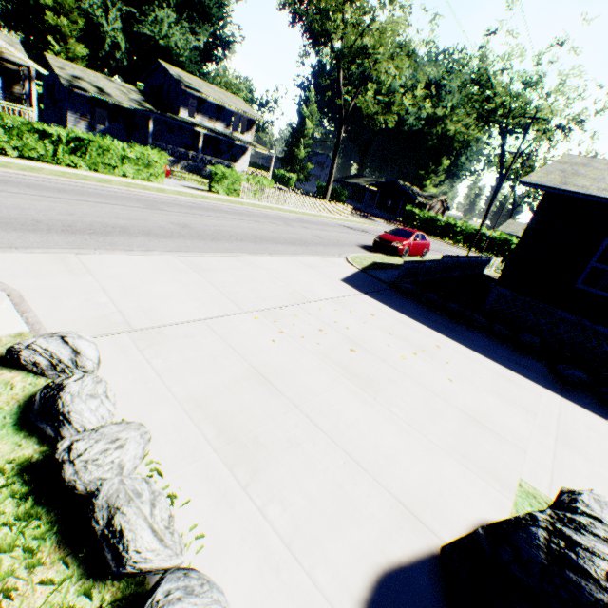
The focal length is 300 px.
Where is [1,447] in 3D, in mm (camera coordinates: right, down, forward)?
(-2644, 1258, 2656)

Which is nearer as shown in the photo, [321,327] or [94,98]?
[321,327]

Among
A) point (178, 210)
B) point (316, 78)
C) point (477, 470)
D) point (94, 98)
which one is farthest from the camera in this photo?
point (316, 78)

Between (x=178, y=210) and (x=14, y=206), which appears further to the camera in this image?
(x=178, y=210)

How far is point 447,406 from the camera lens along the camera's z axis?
5.12 meters

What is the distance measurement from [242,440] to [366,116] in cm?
3556

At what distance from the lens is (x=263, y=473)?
309 cm

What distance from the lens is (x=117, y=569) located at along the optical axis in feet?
6.58

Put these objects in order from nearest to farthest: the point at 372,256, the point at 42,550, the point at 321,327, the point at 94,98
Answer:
the point at 42,550 → the point at 321,327 → the point at 372,256 → the point at 94,98

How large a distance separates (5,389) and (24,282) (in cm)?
264

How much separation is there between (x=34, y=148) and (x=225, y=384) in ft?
57.5

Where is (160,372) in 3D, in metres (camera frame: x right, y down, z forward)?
(-1.90, 0.91, 4.01)

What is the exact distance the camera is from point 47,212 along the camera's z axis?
859 cm

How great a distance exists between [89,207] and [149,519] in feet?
36.6

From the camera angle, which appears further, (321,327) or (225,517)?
(321,327)

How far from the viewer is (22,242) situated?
639cm

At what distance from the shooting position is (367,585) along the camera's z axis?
8.02ft

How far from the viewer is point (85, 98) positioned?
27.7 m

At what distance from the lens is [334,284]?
9.65m

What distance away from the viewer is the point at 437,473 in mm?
3713

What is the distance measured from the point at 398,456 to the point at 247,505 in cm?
199

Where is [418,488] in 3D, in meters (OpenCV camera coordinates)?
(1.29, 2.09, 3.43)

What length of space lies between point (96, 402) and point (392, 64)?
40328 mm
